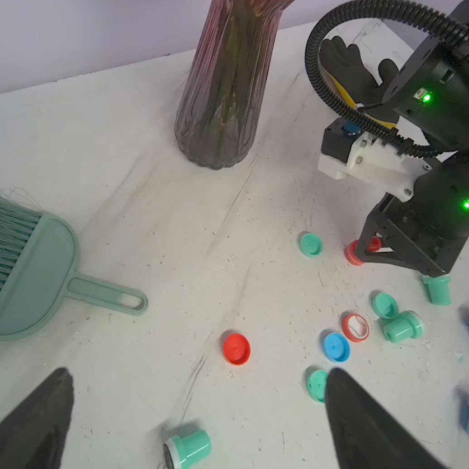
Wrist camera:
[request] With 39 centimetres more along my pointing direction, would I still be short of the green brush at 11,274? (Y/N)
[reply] N.
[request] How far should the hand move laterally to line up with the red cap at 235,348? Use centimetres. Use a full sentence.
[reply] Measured sideways from the fingers, the position of the red cap at 235,348 is 3.2 centimetres to the right.
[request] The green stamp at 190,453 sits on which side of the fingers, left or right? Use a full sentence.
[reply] To line up with the green stamp at 190,453, the gripper must shift left.
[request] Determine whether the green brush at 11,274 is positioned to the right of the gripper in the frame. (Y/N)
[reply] N.
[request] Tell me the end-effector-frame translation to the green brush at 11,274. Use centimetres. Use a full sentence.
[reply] Measured from the fingertips in the gripper frame, the green brush at 11,274 lies 18.2 centimetres to the left, 9.0 centimetres down and 17.0 centimetres forward.
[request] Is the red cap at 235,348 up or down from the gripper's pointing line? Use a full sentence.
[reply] In the gripper's own frame, pointing straight at the red cap at 235,348 requires the gripper to move down.
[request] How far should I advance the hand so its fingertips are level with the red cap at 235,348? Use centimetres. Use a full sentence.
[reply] Along where the gripper points, the separation between its tips and the red cap at 235,348 is 14.7 centimetres.
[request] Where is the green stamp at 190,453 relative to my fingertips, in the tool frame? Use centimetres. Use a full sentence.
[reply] In the end effector's own frame, reaching the green stamp at 190,453 takes a move of 1.0 centimetres to the left, 17.6 centimetres down and 7.0 centimetres forward.
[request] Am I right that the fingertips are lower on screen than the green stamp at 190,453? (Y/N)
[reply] N.
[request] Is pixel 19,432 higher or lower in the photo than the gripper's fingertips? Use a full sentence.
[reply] Pixel 19,432 is lower in the photo.
